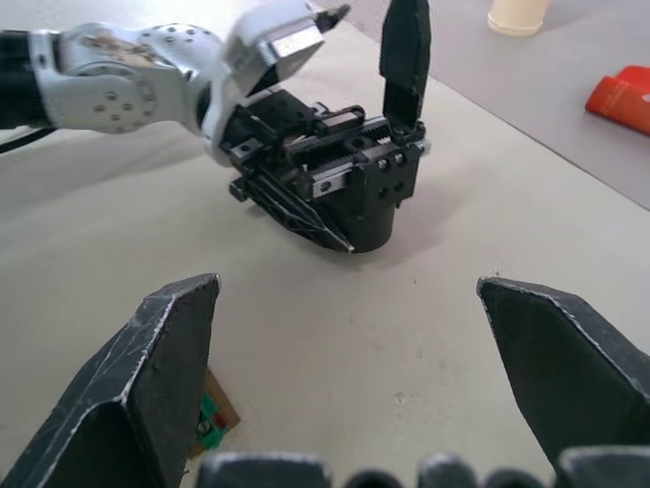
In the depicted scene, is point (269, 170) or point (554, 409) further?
point (269, 170)

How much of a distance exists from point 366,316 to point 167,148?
0.195 m

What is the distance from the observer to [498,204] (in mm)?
266

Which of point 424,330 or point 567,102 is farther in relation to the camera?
point 567,102

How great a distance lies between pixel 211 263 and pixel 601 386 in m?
0.196

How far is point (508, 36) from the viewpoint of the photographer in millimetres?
438

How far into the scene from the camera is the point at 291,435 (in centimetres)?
16.8

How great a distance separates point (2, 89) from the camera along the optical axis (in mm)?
218

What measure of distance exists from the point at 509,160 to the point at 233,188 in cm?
20.6

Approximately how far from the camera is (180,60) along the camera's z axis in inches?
9.47

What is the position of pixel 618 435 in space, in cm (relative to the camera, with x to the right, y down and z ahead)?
(4.5, 3.0, 6.1)

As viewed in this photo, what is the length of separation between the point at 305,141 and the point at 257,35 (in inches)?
2.06

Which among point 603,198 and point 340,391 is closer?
point 340,391

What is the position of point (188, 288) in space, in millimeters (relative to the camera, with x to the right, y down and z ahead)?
(-30, 11, 86)

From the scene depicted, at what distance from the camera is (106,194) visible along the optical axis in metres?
0.261

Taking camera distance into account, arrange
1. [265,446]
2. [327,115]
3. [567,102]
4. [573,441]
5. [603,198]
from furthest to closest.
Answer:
1. [567,102]
2. [603,198]
3. [327,115]
4. [265,446]
5. [573,441]

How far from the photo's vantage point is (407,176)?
199 mm

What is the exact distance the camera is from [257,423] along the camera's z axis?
17.1cm

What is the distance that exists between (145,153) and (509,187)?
0.262 meters

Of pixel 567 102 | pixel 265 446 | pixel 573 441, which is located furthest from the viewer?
pixel 567 102

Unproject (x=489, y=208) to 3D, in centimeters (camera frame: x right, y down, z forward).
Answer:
(10.7, -2.0, 26.2)

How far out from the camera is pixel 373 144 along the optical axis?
19.7cm

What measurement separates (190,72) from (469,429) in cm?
24.5
